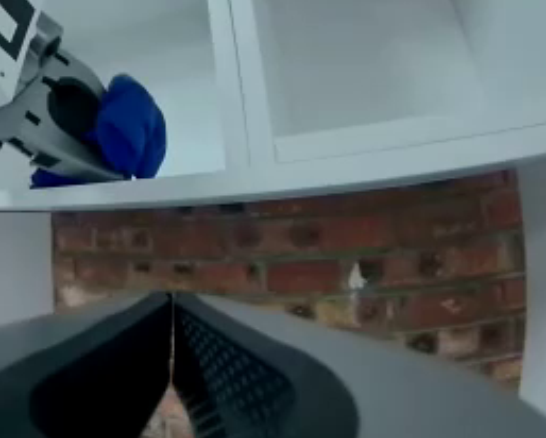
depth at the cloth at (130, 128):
207 mm
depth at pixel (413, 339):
472 mm
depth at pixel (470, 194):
447 mm
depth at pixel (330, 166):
180 mm
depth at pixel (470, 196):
447 mm
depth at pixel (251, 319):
102 mm
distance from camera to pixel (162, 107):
451 mm
